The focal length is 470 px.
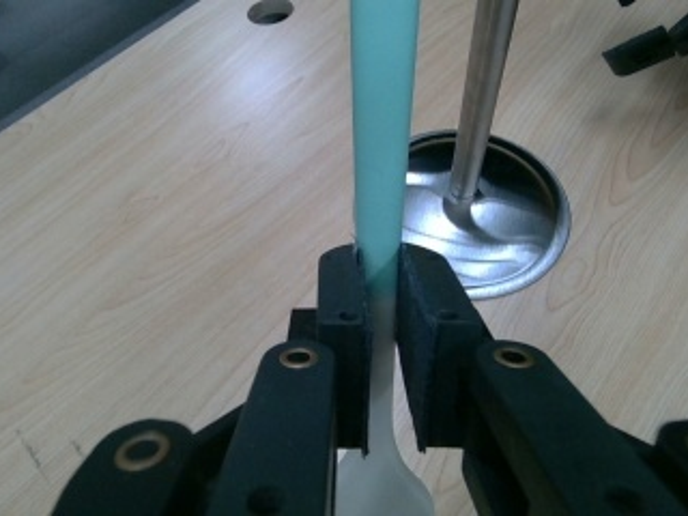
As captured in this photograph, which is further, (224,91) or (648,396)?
(224,91)

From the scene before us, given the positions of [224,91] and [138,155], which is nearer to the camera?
[138,155]

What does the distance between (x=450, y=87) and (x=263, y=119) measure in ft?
0.532

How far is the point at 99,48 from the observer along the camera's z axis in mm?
1519

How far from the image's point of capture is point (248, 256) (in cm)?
32.5

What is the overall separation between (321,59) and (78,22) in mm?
1625

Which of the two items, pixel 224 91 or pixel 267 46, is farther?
pixel 267 46

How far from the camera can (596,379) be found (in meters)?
0.263

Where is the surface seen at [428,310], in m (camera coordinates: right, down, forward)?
(0.014, 0.009, 0.080)

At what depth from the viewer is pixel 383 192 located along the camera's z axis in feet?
0.295

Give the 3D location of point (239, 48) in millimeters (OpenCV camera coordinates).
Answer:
(-103, -205, 453)

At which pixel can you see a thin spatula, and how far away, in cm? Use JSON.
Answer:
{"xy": [381, 130], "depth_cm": 8.2}

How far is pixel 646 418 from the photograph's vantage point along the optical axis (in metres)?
0.250

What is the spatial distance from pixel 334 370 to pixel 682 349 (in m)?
0.279

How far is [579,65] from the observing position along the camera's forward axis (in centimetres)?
40.1

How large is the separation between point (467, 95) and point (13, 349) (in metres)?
0.324

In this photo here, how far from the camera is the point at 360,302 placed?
0.083m

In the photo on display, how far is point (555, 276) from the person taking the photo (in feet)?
0.981
